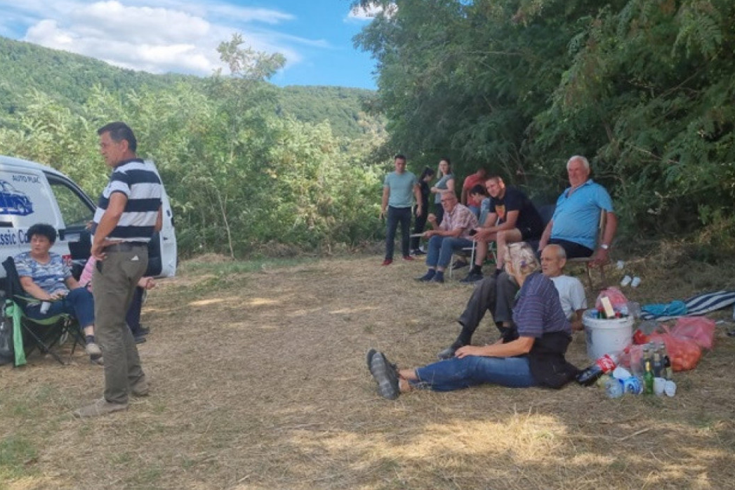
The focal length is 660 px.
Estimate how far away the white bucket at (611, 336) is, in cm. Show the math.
Edges: (582, 322), (634, 322)
Real size ≈ 33.3 cm
Size in pixels = 634 - 582 = 52 px
Distance = focal length × real size / size in pixels = 660 × 33.3 / 52 = 422.7 cm
